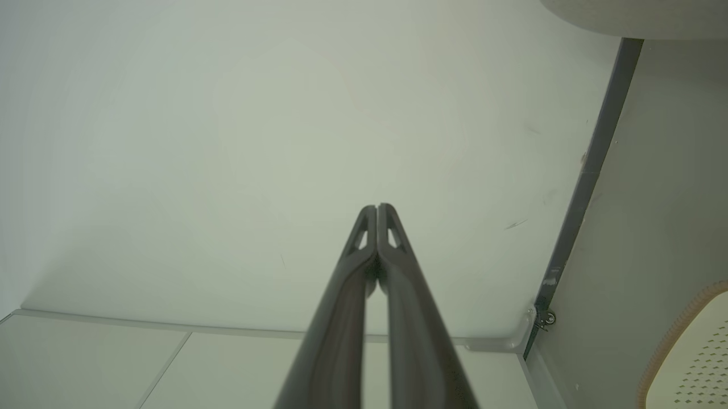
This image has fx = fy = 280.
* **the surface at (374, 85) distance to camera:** 603 mm
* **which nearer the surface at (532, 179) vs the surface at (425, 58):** the surface at (425, 58)
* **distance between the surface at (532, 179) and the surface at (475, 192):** 135 mm
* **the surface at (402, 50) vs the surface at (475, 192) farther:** the surface at (475, 192)
